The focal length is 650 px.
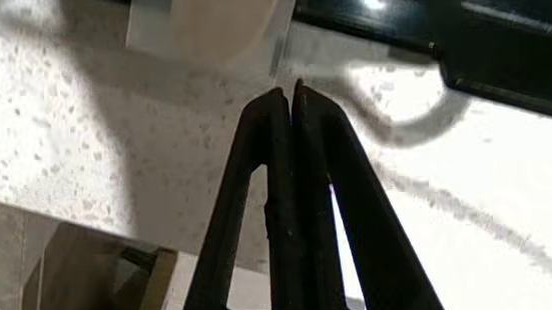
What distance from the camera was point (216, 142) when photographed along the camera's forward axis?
0.767ft

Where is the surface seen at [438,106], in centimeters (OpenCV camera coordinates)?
(5.4, -1.6, 22.0)

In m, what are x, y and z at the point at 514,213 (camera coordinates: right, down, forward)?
(0.087, 0.021, 0.242)

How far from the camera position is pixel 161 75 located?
221mm

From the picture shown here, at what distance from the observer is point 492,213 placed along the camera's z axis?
24.3cm

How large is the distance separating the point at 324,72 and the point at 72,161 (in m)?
0.102

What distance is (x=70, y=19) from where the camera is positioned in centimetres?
21.1

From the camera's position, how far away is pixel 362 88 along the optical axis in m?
0.218

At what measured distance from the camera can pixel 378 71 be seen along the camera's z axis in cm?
21.4

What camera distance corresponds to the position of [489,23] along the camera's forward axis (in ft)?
0.636

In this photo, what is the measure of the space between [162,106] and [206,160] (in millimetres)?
26

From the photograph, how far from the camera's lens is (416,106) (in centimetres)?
22.0

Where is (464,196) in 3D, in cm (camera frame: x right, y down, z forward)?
(6.8, 1.5, 23.9)

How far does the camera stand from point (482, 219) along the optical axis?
0.244 metres

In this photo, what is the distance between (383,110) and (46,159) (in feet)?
0.418
